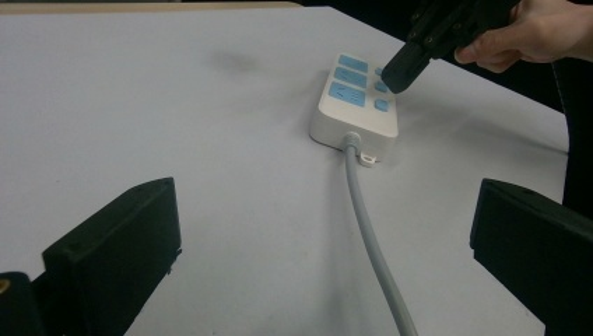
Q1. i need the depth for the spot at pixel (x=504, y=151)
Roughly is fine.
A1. Depth: 0.34 metres.

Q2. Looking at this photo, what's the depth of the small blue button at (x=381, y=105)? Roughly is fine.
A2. About 0.28 metres.

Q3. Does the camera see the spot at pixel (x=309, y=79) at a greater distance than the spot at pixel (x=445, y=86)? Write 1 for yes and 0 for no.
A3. 0

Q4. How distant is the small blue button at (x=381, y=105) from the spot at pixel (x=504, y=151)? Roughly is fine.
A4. Roughly 0.17 metres in a straight line.

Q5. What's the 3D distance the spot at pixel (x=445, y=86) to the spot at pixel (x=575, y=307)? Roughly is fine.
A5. I'd say 0.45 metres.

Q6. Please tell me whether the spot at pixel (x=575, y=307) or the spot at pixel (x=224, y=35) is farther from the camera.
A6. The spot at pixel (x=224, y=35) lies farther out.

